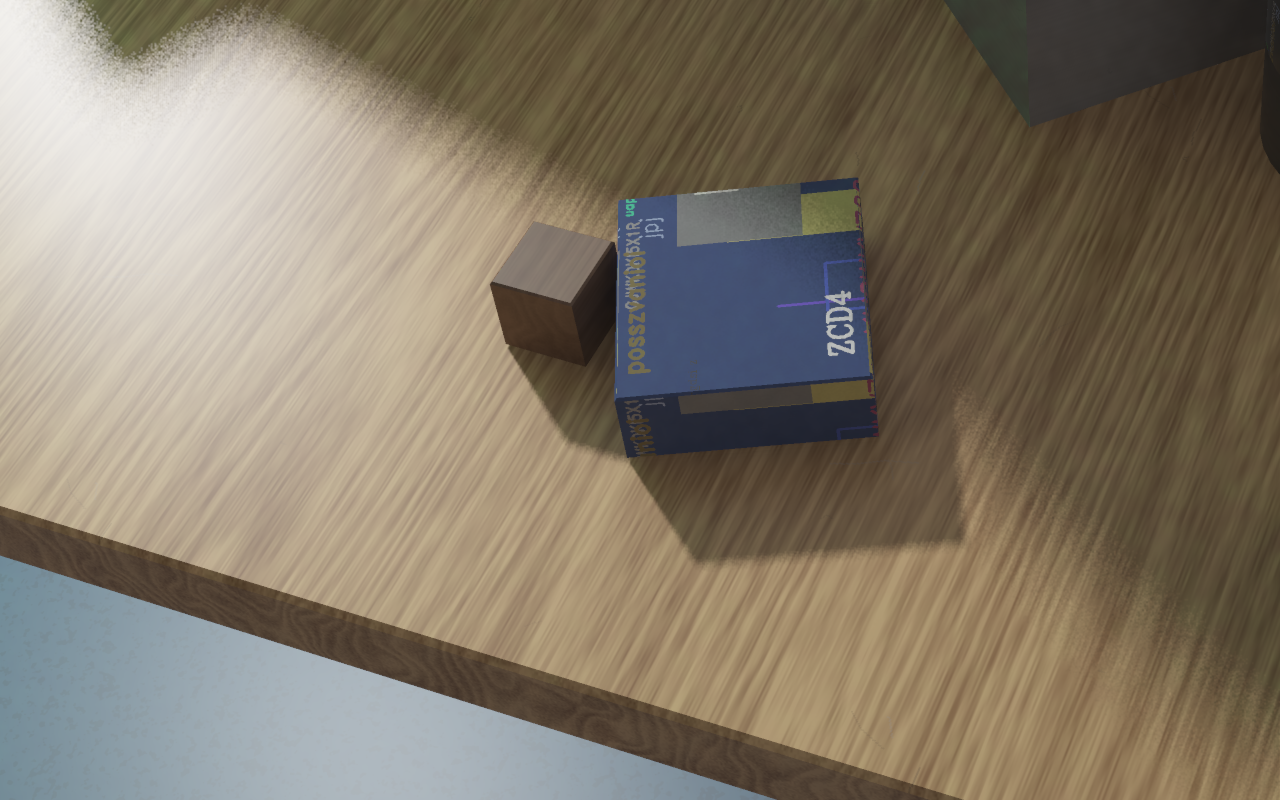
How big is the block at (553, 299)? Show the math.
True size ≈ 4.0 cm
Opposite edges: (538, 352), (573, 231)
Size in the image = sqrt((573 - 538)^2 + (352 - 231)^2) = 126 px
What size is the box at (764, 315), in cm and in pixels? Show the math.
True size ≈ 7.8 cm
Opposite edges: (616, 328), (868, 306)
Size in the image = sqrt((868 - 616)^2 + (328 - 306)^2) = 253 px
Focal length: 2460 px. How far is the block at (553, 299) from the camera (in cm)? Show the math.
Distance from the camera = focal length * true size / size in the image = 2460 * 4.0 / 126 = 78.1 cm
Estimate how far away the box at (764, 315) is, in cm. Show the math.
Distance from the camera = focal length * true size / size in the image = 2460 * 7.8 / 253 = 75.8 cm
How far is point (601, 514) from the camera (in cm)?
74.6
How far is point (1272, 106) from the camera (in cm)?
78.7
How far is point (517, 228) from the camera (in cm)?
83.3
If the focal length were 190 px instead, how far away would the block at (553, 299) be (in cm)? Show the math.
Distance from the camera = focal length * true size / size in the image = 190 * 4.0 / 126 = 6.0 cm
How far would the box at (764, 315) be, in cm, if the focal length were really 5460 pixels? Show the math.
Distance from the camera = focal length * true size / size in the image = 5460 * 7.8 / 253 = 168.3 cm
